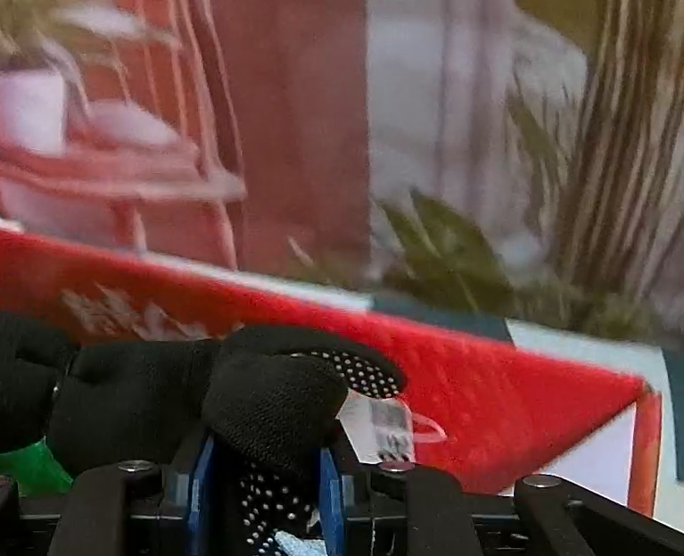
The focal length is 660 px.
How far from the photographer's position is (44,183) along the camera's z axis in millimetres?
617

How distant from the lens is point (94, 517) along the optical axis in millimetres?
76

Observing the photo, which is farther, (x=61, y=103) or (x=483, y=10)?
(x=61, y=103)

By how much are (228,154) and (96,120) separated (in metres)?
0.127

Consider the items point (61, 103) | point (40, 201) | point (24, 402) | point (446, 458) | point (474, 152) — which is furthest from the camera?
point (40, 201)

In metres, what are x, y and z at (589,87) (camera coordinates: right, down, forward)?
(0.158, -0.118, 0.387)

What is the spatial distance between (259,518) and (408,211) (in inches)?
15.82

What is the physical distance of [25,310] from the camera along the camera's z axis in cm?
26.7

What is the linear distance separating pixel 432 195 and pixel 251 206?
155mm

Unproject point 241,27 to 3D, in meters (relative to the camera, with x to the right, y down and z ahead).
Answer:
(-0.067, -0.175, 0.437)

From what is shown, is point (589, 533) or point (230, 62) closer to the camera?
point (589, 533)

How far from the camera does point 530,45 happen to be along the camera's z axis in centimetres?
38.5

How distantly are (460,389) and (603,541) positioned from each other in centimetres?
12.7

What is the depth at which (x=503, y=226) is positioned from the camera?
1.590 feet

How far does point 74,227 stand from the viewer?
64.7cm

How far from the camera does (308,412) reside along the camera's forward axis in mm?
116

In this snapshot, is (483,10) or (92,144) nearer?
(483,10)

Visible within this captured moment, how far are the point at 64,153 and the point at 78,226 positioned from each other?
94mm

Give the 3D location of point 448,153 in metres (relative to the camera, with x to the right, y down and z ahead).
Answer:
(0.075, -0.086, 0.459)

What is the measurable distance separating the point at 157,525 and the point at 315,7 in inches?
15.27

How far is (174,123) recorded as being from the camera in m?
0.515

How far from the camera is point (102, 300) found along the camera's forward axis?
243 mm

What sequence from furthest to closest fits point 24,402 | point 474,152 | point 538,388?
point 474,152
point 538,388
point 24,402
